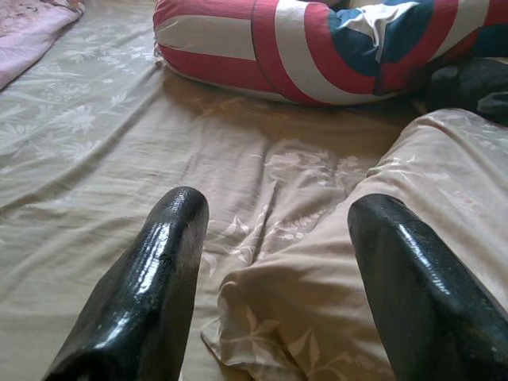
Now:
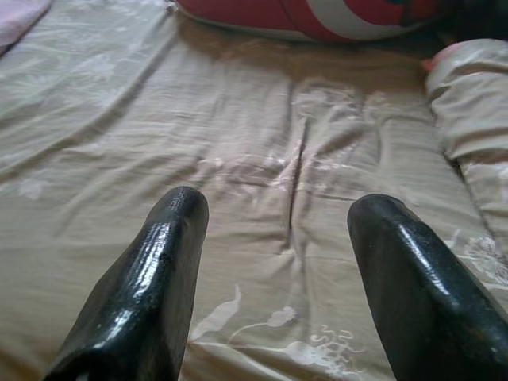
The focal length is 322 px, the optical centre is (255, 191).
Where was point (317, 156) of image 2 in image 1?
[281, 224]
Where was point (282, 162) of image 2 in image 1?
[246, 229]
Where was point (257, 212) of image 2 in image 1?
[213, 283]
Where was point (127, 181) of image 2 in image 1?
[85, 243]
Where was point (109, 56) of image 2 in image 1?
[91, 108]
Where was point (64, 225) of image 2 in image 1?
[9, 290]
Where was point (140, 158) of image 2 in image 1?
[102, 218]
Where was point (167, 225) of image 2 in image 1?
on the gripper
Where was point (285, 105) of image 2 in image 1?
[257, 167]
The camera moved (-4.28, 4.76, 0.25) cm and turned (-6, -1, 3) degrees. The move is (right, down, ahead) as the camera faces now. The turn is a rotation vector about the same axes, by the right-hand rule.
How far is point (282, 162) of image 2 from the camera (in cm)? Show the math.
Match in image 1: (246, 229)
Lens distortion: small
Corrected for the turn = (246, 229) rotated by (6, 1, -3) degrees = (253, 195)
Disparity in y = 195 - 162 = 33 px
Pixels from centre = 195 - 191 = 4 px
Depth = (focal length * move down - pixels from centre * move ahead) / disparity = (322 * 4.76 - 4 * 0.25) / 33 = (1532.72 - 1) / 33 = 1531.72 / 33 = 46.4 cm
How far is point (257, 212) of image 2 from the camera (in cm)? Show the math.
Match in image 1: (213, 283)
Lens distortion: small
Corrected for the turn = (213, 283) rotated by (6, 1, -3) degrees = (224, 249)
Disparity in y = 249 - 212 = 37 px
Pixels from centre = 249 - 191 = 58 px
Depth = (focal length * move down - pixels from centre * move ahead) / disparity = (322 * 4.76 - 58 * 0.25) / 37 = (1532.72 - 14.5) / 37 = 1518.22 / 37 = 41.0 cm
